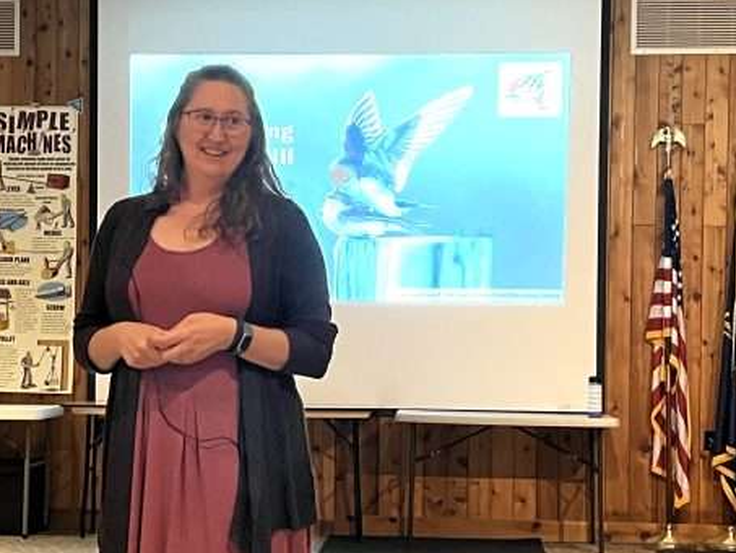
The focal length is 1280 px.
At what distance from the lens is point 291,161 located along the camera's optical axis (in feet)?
22.3

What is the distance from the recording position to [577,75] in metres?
6.78

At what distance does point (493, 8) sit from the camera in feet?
22.5

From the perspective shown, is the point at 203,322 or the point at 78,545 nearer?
the point at 203,322

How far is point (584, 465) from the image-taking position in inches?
266

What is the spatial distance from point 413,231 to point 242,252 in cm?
459

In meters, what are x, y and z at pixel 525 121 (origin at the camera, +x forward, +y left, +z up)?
(6.80, -0.82, 0.81)

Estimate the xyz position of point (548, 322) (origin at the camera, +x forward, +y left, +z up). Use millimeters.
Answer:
(6723, -936, -243)

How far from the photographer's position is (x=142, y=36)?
6938 mm

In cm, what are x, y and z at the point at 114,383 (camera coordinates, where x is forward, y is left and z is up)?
(218, 44, -18)

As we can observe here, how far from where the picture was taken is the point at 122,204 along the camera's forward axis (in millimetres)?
2309

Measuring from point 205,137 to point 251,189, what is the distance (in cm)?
12

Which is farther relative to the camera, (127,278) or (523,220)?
(523,220)

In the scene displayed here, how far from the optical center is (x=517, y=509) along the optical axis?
678 cm

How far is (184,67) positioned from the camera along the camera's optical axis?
272 inches

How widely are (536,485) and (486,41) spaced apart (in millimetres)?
2349

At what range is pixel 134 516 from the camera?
2.13m

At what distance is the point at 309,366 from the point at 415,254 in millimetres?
4567

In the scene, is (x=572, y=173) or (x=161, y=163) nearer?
(x=161, y=163)

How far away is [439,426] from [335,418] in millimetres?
673

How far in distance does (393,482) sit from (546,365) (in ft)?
3.34
